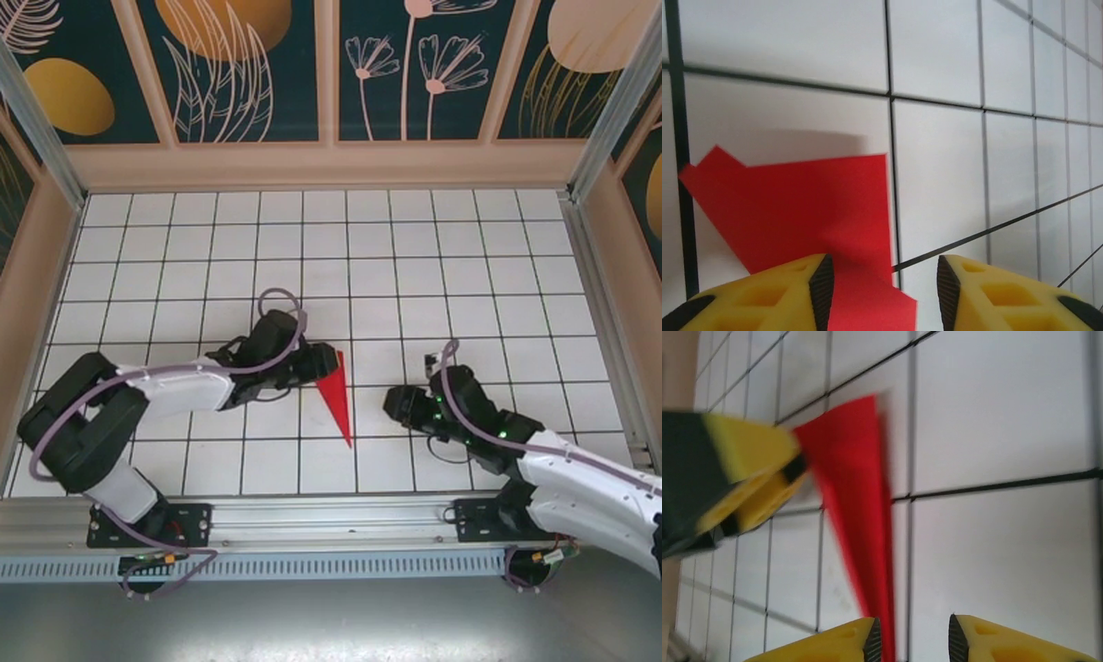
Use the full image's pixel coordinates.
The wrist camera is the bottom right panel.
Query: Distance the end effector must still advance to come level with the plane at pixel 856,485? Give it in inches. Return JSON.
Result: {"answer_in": 5.0}
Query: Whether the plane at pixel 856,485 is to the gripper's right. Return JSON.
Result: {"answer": false}
